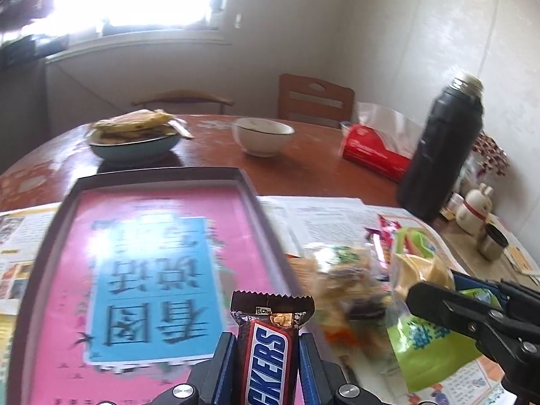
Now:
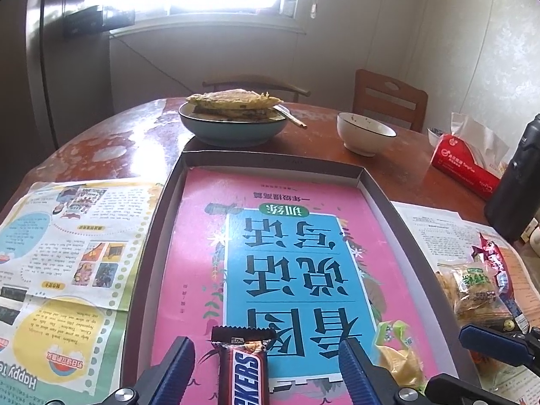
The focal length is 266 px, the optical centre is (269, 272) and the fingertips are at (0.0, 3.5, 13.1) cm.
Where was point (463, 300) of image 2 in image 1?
[323, 280]
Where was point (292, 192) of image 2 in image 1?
[169, 201]
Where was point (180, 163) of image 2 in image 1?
[75, 189]
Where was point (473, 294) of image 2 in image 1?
[333, 273]
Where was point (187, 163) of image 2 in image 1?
[82, 187]
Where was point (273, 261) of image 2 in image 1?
[135, 263]
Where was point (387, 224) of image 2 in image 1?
[256, 218]
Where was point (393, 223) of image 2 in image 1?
[259, 216]
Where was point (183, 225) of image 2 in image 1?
[72, 242]
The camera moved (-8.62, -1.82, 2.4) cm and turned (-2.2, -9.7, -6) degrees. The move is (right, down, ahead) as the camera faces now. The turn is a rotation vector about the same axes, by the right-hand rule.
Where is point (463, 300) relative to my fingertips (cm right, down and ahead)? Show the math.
In image 1: (323, 280)
Lens distortion: too large to triangulate
Estimated depth: about 17.9 cm
Right of the camera: about 16.3 cm
Down from the camera: about 2.4 cm
From the fingertips = (right, down, depth) - fingertips = (16.3, 2.4, 17.9) - (0.0, 3.5, 13.1) = (16.3, -1.1, 4.8) cm
Between the fingers? no
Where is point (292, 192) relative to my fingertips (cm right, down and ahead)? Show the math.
In image 1: (169, 201)
Lens distortion: too large to triangulate
Estimated depth: about 28.5 cm
Right of the camera: about 2.6 cm
Down from the camera: about -8.8 cm
From the fingertips = (right, down, depth) - fingertips = (2.6, -8.8, 28.5) - (0.0, 3.5, 13.1) = (2.6, -12.3, 15.4) cm
Between the fingers? no
